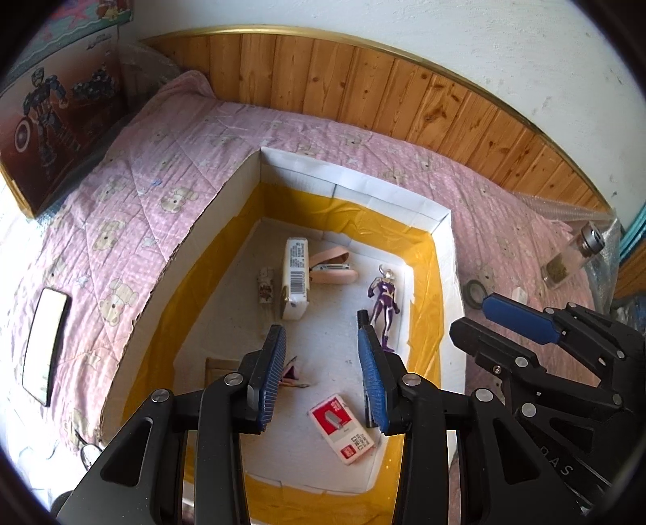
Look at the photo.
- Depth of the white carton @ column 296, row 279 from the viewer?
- 24 centimetres
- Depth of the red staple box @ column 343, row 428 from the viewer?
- 20 centimetres
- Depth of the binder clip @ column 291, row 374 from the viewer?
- 24 centimetres
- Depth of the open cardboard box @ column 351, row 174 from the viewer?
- 24 centimetres
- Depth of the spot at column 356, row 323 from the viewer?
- 28 centimetres
